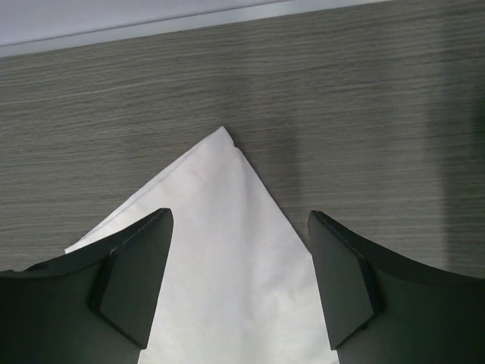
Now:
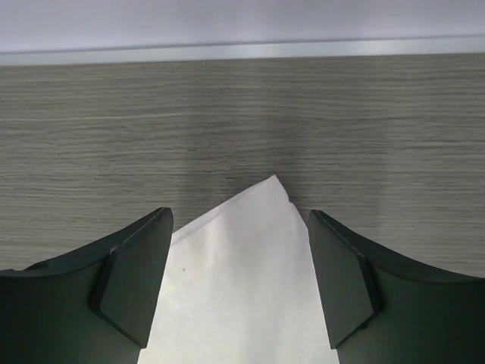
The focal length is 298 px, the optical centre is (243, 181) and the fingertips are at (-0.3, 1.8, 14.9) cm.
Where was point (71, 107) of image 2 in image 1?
[58, 87]
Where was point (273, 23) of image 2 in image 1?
out of view
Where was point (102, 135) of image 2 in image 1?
[85, 108]
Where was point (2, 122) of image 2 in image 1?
[5, 105]
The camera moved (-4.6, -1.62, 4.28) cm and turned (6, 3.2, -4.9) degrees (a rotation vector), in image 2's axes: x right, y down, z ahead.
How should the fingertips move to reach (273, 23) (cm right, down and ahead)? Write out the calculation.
Same point in image 1: out of view, so can't triangulate
Depth ≈ 19.4 cm
Right of the camera = (x - centre x) · depth / focal length = (273 - 243) · 19.4 / 298 = 2.0 cm
Down from the camera = (y - centre y) · depth / focal length = (23 - 181) · 19.4 / 298 = -10.3 cm
From the fingertips = (right, down, depth) - fingertips = (2.0, -10.3, 19.4) - (-0.3, 1.8, 14.9) = (2.3, -12.1, 4.5) cm
Between the fingers? no
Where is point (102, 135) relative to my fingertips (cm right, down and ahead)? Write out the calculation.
Same point in image 1: (85, 108)
Lens distortion: small
Without the rotation = (85, 108) rotated by (-6, -3.2, 4.9) degrees = (73, 125)
Parallax in x = 73 - 102 = -29 px
Pixels from centre = 73 - 243 = -170 px
Depth = (focal length · move right - pixels from centre · move ahead) / parallax = (298 · (-4.6) - (-170) · 4.28) / (-29) = (-1370.8 - (-727.6)) / (-29) = -643.2 / (-29) = 22.2 cm
Right of the camera ≈ -10.6 cm
Down from the camera ≈ -3.5 cm
From the fingertips = (right, down, depth) - fingertips = (-10.6, -3.5, 22.2) - (-0.3, 1.8, 14.9) = (-10.3, -5.3, 7.3) cm
Between the fingers? no
